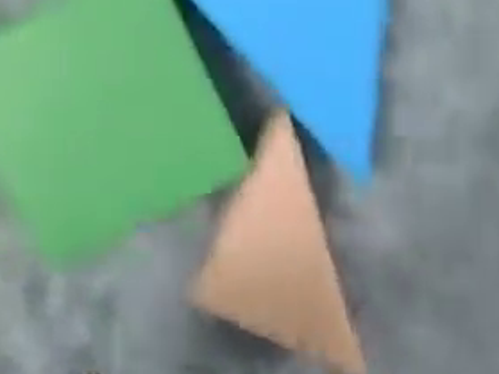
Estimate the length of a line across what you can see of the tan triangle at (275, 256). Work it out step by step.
Actual size ~ 2.4 cm
Opposite edges: (195, 281), (327, 241)
Size in the image = sqrt((327 - 195)**2 + (281 - 241)**2) = 138 px
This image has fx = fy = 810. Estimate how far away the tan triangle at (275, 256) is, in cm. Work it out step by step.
Distance = focal length * actual size / size in the image = 810 * 2.4 / 138 = 14.1 cm
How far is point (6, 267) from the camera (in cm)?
14.4
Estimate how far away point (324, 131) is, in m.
0.132
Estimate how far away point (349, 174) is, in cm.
14.3
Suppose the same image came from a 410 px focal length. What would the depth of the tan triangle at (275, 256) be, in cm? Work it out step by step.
Distance = focal length * actual size / size in the image = 410 * 2.4 / 138 = 7.1 cm
